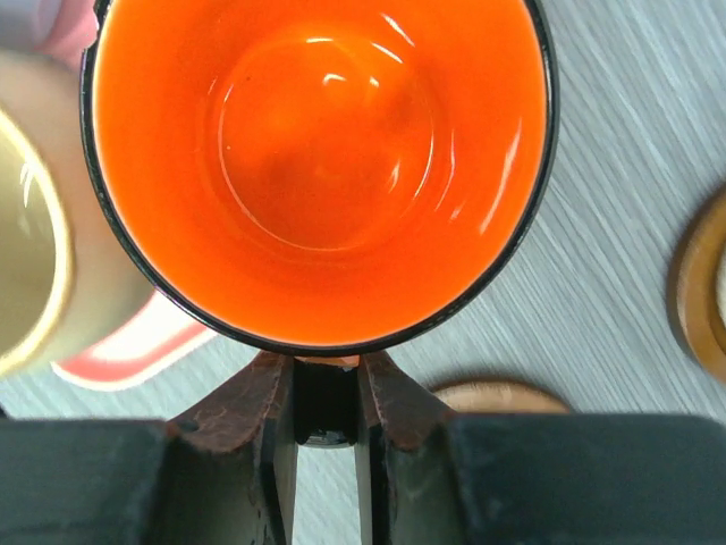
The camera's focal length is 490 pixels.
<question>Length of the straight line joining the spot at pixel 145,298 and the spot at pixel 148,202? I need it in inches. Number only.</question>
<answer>2.8</answer>
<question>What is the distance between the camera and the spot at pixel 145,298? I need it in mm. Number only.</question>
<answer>160</answer>
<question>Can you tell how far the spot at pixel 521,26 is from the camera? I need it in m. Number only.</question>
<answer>0.090</answer>
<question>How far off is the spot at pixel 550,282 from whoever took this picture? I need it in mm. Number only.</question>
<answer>214</answer>
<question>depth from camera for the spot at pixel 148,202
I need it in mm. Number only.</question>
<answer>99</answer>
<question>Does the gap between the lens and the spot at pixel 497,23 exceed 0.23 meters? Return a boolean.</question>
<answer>false</answer>
